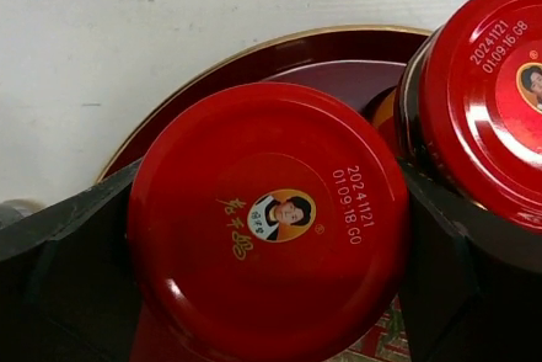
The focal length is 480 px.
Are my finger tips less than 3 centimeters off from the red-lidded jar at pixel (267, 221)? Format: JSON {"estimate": false}
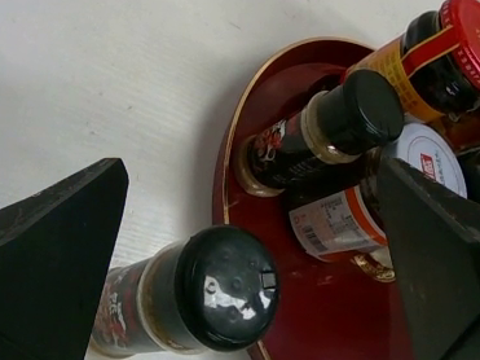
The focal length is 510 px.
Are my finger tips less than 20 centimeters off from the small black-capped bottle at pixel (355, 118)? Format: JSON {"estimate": true}
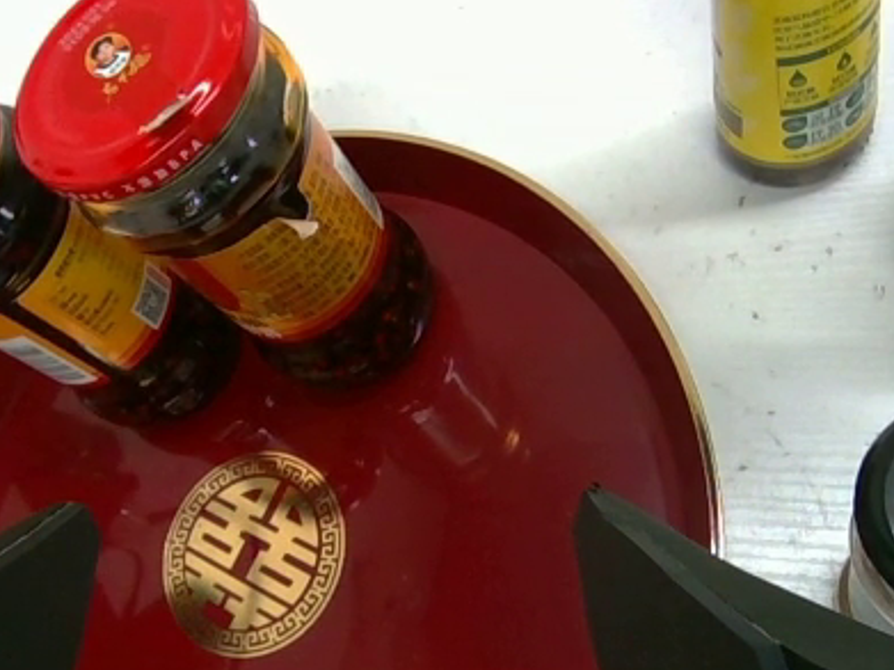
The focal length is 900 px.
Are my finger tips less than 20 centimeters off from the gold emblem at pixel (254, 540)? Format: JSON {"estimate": true}
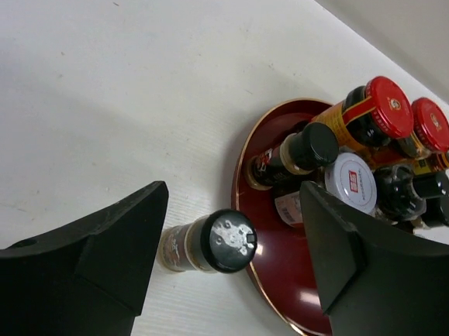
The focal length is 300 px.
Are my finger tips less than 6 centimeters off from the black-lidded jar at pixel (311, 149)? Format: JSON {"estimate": false}
